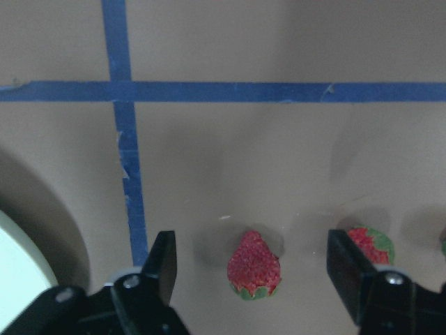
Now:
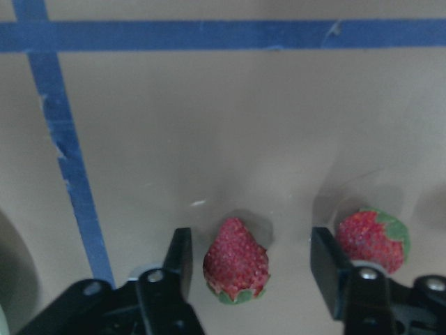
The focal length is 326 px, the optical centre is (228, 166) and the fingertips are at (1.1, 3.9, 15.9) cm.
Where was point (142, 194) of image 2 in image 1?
[182, 208]
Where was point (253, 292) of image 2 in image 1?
[268, 290]
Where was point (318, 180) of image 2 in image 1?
[320, 201]
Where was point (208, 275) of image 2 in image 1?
[231, 275]
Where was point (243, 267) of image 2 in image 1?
[261, 268]
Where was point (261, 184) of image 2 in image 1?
[275, 204]
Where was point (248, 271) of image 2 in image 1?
[264, 271]
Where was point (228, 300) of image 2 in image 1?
[248, 295]
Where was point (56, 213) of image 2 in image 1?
[114, 222]
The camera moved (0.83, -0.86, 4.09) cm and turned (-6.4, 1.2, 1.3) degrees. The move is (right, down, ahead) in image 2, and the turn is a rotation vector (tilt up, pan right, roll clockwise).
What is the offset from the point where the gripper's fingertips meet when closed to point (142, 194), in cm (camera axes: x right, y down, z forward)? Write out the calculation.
Match in image 1: (182, 208)
Lens distortion: small
Without the rotation = (182, 208) rotated by (6.4, -1.2, -1.3) degrees = (176, 173)
Shift in x = 176 - 142 = 34 px
Pixels from centre = 176 - 228 = -52 px
Depth = (focal length * move right - pixels from centre * move ahead) / shift = (326 * 0.83 - (-52) * 4.09) / 34 = (270.58 - (-212.68)) / 34 = 483.26 / 34 = 14.2 cm
Right of the camera = (x - centre x) * depth / focal length = (142 - 228) * 14.2 / 326 = -3.7 cm
Down from the camera = (y - centre y) * depth / focal length = (194 - 166) * 14.2 / 326 = 1.2 cm
From the fingertips = (right, down, depth) - fingertips = (-3.7, 1.2, 14.2) - (1.1, 3.9, 15.9) = (-4.8, -2.7, -1.7) cm
Would closing now pinch that exact spot? no
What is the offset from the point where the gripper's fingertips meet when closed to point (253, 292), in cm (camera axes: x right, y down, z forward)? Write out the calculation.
Match in image 1: (268, 290)
Lens distortion: small
Without the rotation = (268, 290) rotated by (6.4, -1.2, -1.3) degrees = (262, 249)
Shift in y = 249 - 292 = -43 px
Pixels from centre = 249 - 166 = 83 px
Depth = (focal length * move down - pixels from centre * move ahead) / shift = (326 * (-0.86) - 83 * 4.09) / (-43) = (-280.36 - 339.47) / (-43) = -619.83 / (-43) = 14.4 cm
Right of the camera = (x - centre x) * depth / focal length = (253 - 228) * 14.4 / 326 = 1.1 cm
Down from the camera = (y - centre y) * depth / focal length = (292 - 166) * 14.4 / 326 = 5.6 cm
From the fingertips = (right, down, depth) - fingertips = (1.1, 5.6, 14.4) - (1.1, 3.9, 15.9) = (0.0, 1.7, -1.5) cm
Would closing now pinch that exact spot? maybe
